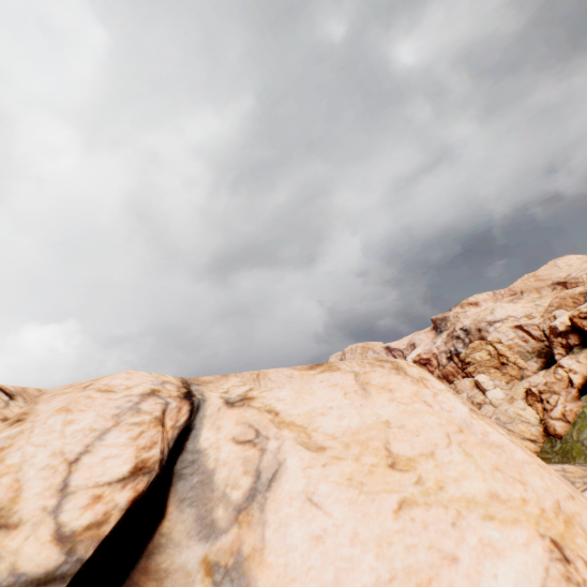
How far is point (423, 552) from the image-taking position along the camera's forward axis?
16.8 feet

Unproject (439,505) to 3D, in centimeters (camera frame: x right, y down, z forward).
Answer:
(239, 352, 581)

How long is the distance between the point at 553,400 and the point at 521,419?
12.2ft

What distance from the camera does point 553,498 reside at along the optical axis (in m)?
6.19

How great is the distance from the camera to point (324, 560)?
4871 millimetres

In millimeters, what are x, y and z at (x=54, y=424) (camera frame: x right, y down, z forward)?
(-3486, 1927, 4802)

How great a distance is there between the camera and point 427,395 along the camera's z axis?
28.9 ft

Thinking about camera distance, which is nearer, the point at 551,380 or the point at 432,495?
the point at 432,495

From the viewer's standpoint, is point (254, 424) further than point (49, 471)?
Yes

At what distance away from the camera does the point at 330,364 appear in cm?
985

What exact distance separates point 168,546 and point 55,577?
168 cm

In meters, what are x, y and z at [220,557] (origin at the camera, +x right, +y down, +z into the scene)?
(-1.04, 3.72, 4.77)

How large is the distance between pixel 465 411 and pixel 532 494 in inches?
88.9

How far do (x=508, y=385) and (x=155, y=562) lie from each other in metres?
49.6

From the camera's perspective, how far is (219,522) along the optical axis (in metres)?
5.17

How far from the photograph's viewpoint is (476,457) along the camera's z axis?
22.4 feet

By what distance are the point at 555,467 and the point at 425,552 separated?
9074 mm

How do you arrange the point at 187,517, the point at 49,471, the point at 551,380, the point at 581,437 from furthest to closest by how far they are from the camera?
1. the point at 551,380
2. the point at 581,437
3. the point at 187,517
4. the point at 49,471

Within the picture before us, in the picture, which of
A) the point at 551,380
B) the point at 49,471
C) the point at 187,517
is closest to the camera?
the point at 49,471

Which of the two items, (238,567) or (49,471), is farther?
(238,567)

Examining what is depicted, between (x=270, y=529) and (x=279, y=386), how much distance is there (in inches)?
130

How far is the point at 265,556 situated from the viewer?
484 cm

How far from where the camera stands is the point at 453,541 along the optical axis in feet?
17.5
